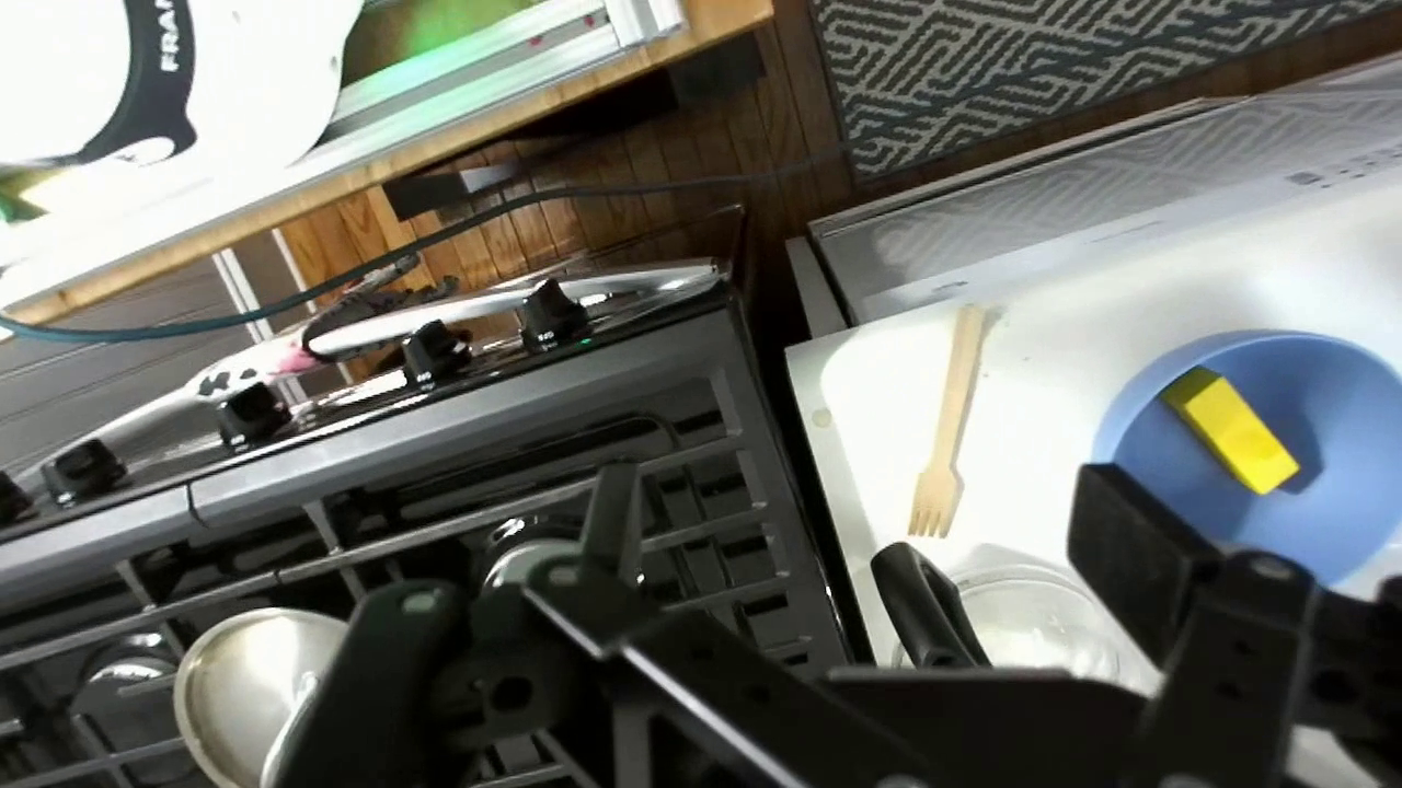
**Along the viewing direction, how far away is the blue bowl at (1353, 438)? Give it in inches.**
18.0 in

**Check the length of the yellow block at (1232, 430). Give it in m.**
0.088 m

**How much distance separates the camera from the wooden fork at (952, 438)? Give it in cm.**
51.6 cm

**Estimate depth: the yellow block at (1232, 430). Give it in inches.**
18.6 in

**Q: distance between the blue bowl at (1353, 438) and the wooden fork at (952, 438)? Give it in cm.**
21.8 cm

